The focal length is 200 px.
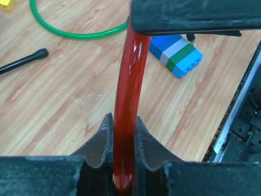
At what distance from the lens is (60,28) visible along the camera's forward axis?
0.45 metres

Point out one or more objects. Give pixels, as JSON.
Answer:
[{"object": "glossy red cable", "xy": [129, 76]}]

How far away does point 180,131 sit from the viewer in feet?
1.24

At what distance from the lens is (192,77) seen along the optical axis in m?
0.42

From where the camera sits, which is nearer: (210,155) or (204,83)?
(210,155)

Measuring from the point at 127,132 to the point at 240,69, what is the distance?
16.90 inches

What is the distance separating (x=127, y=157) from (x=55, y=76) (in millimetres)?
336

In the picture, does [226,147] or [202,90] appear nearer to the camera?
[226,147]

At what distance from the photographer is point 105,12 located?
0.47 metres

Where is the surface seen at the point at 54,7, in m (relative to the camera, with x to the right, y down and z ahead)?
(-0.183, -0.218, 0.467)

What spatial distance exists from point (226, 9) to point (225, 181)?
0.196 ft

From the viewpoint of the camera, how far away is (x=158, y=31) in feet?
0.23

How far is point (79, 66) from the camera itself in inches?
16.20

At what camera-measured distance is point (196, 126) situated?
0.38 meters

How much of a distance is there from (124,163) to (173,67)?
33.1cm

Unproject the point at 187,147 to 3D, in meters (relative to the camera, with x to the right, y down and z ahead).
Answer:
(0.105, 0.091, 0.367)

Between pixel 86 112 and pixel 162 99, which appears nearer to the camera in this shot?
pixel 86 112

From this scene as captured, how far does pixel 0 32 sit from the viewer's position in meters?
0.43
